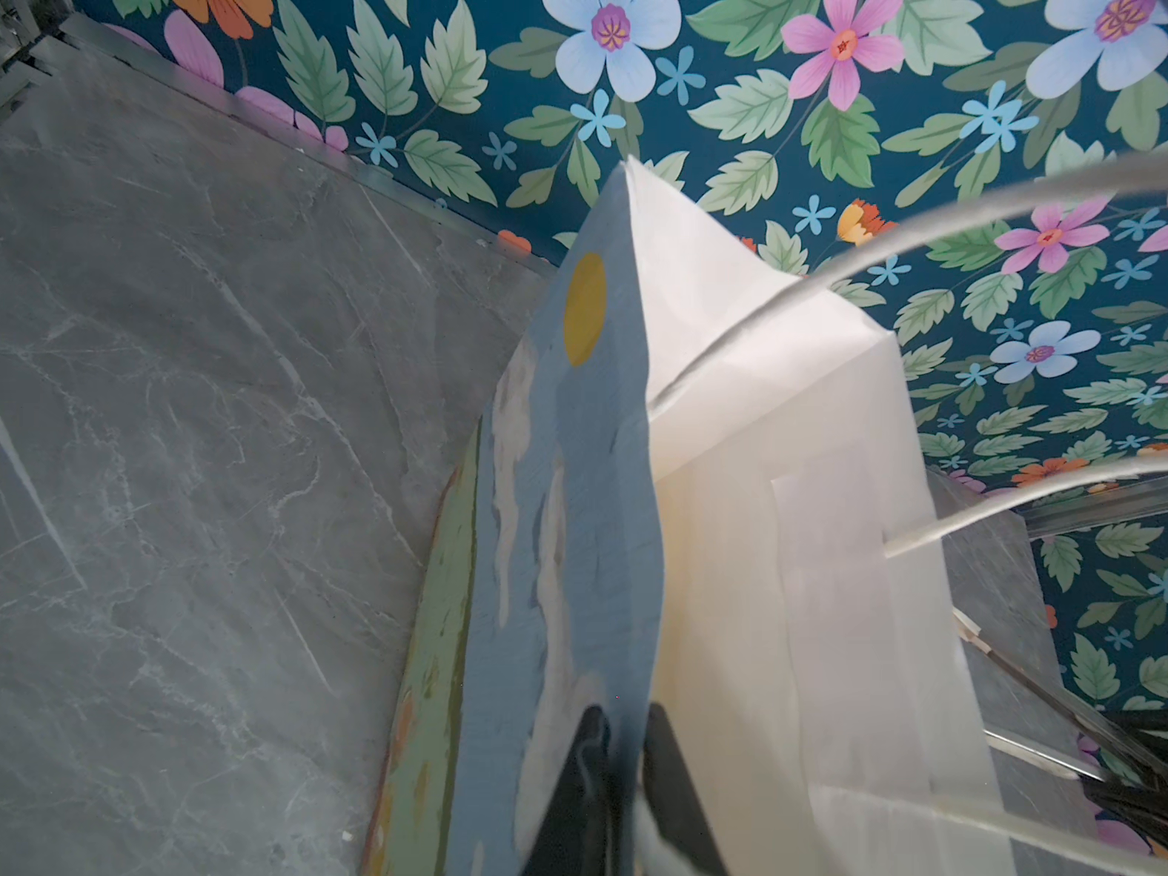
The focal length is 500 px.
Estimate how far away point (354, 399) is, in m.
0.338
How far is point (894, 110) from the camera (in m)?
0.339
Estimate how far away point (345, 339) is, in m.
0.349
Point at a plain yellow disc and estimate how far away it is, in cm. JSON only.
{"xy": [585, 316], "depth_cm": 14.3}
